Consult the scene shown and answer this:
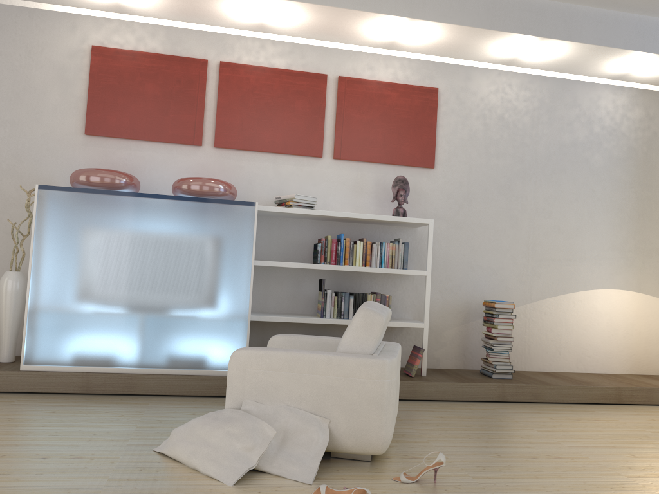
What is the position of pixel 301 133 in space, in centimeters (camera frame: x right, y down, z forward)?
(-26, -106, 534)

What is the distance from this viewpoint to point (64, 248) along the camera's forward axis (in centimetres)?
432

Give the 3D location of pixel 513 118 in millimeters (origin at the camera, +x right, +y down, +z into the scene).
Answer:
(1862, -1301, 5785)

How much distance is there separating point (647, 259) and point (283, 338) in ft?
14.0

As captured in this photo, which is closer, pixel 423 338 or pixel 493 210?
pixel 423 338

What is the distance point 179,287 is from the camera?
4.46 m

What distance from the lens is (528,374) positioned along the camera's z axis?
553 cm

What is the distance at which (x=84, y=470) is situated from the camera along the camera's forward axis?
8.99ft

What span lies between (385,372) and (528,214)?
339 centimetres

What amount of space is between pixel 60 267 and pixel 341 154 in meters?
2.62

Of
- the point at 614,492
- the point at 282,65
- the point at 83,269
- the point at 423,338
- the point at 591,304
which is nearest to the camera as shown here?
the point at 614,492

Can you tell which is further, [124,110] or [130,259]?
[124,110]

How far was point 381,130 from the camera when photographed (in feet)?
18.0

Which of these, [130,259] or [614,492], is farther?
[130,259]

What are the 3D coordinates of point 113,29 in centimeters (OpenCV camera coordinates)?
(-193, -194, 510)

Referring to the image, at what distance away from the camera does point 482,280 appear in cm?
566

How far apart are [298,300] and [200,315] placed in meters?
1.10

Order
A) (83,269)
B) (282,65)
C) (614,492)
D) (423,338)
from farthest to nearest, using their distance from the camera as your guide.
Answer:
(282,65) → (423,338) → (83,269) → (614,492)

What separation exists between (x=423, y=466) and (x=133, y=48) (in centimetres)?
425

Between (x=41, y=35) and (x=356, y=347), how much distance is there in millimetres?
4025

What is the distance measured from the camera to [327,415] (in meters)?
3.05

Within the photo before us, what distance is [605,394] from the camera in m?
5.07

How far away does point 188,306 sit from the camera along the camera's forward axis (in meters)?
4.47
